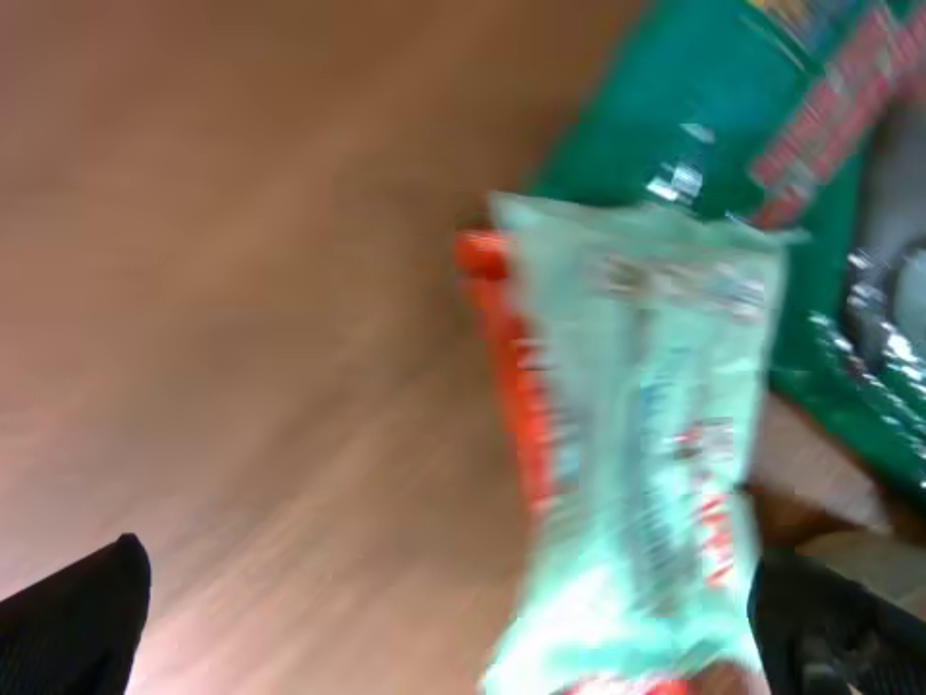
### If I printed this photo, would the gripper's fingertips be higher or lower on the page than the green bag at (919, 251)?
lower

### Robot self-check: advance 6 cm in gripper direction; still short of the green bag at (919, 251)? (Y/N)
Y

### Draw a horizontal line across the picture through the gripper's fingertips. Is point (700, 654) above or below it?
below

